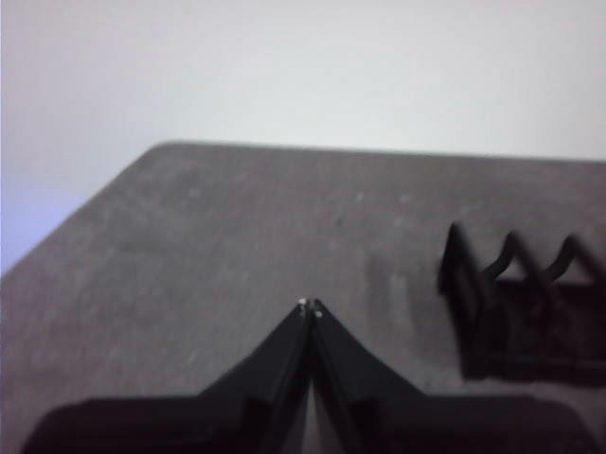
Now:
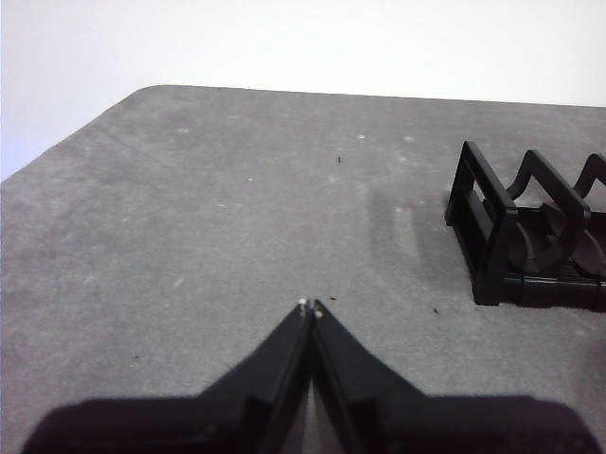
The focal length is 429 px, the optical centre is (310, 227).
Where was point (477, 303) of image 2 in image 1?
[466, 377]
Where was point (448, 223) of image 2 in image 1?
[440, 292]
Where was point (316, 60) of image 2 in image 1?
[318, 118]
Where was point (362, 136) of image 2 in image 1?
[360, 196]
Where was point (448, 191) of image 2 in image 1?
[440, 258]
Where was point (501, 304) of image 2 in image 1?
[487, 379]
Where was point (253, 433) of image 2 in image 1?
on the gripper
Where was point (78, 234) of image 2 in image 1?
[100, 307]
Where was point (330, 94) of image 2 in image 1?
[332, 149]
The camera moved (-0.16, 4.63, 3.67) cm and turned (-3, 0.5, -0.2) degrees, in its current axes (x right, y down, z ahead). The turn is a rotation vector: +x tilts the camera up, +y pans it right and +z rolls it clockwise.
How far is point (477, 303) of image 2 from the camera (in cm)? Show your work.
Same point in image 1: (466, 377)
Lens distortion: small
Without the rotation = (466, 377) rotated by (3, -0.5, 0.2) degrees = (459, 352)
Shift in y = 352 − 303 = 49 px
Pixels from centre = 352 − 227 = 125 px
Depth = (focal length × move down − pixels from centre × move ahead) ÷ shift = (429 × 4.63 − 125 × 3.67) ÷ 49 = (1986.27 − 458.75) ÷ 49 = 1527.52 ÷ 49 = 31.2 cm
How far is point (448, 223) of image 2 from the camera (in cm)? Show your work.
Same point in image 1: (440, 292)
Lens distortion: small
Without the rotation = (440, 292) rotated by (3, -0.5, 0.2) degrees = (435, 269)
Shift in y = 269 − 223 = 46 px
Pixels from centre = 269 − 227 = 42 px
Depth = (focal length × move down − pixels from centre × move ahead) ÷ shift = (429 × 4.63 − 42 × 3.67) ÷ 46 = (1986.27 − 154.14) ÷ 46 = 1832.13 ÷ 46 = 39.8 cm
